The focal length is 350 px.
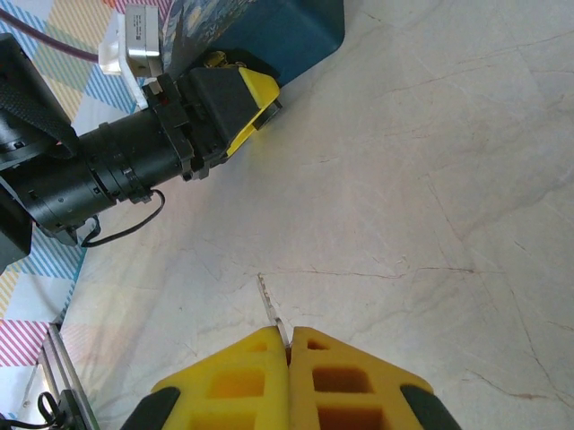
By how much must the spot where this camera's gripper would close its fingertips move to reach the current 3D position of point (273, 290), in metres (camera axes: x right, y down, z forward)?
(-0.009, 0.020, 0.166)

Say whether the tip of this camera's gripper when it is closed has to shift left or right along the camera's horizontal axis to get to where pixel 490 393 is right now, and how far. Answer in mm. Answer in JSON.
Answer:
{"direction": "right", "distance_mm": 86}

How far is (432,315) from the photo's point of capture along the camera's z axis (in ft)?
0.569

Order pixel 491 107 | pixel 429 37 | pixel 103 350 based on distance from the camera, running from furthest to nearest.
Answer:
pixel 103 350, pixel 429 37, pixel 491 107

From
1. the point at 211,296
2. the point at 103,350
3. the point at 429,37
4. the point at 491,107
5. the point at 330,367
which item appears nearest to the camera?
the point at 330,367

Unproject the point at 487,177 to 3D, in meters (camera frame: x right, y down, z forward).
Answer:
(0.101, -0.019, 0.172)

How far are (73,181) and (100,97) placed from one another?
0.539m

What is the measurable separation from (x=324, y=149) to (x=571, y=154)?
0.147 m

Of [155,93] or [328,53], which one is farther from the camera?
[328,53]

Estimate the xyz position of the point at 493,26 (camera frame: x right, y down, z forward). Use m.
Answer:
(0.115, -0.104, 0.190)

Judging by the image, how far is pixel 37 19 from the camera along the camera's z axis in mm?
599

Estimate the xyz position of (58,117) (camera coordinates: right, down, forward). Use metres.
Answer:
(-0.138, -0.061, 0.215)

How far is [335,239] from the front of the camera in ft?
0.754

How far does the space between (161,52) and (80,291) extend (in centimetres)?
49.2

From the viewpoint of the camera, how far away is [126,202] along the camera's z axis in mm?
546

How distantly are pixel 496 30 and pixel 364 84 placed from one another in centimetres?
8.3

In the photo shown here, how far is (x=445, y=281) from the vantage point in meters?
0.174

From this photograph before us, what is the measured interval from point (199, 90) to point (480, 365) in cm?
23.0

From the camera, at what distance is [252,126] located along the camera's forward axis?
0.941ft

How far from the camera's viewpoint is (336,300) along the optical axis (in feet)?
0.710

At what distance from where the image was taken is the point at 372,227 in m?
0.212

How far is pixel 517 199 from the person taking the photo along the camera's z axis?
0.526 feet

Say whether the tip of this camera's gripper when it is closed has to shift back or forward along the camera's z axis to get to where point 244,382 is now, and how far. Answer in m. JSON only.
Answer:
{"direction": "back", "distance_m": 0.020}

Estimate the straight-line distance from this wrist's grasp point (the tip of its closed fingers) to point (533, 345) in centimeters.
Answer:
11.3

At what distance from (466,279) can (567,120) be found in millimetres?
83

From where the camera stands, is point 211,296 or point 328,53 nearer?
point 328,53
